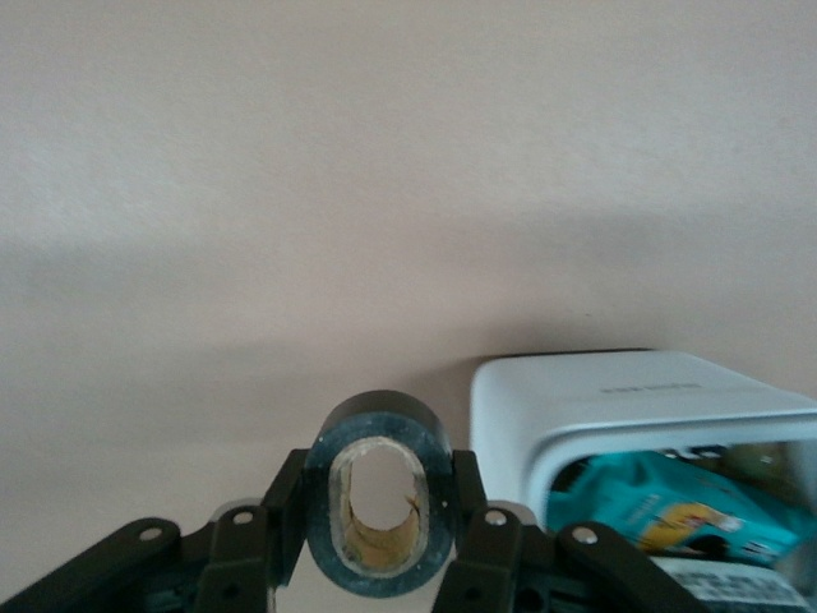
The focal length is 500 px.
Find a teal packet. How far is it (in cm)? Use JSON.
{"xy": [668, 505], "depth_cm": 20.0}
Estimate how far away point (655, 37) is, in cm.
27.2
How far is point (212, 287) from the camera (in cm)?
27.7
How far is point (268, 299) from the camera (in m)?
0.281
